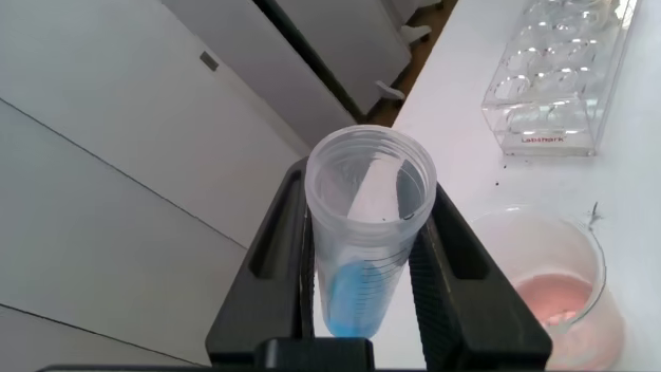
Query: Say the depth of point 434,267. Tell me briefly.
Result: The estimated depth of point 434,267 from the camera is 84 millimeters.
Query: Identify whichever of point 418,66 and point 267,254 lies farther from the camera. Tell me briefly.
Result: In this photo, of point 418,66 and point 267,254, the more distant one is point 418,66.
Query: i need the depth for point 197,131
Tell me briefly.
Result: Point 197,131 sits 853 millimeters from the camera.
Query: Between point 418,66 and point 400,243, what's the distance? Tell me briefly.
Result: The direct distance between point 418,66 and point 400,243 works out to 1814 millimeters.
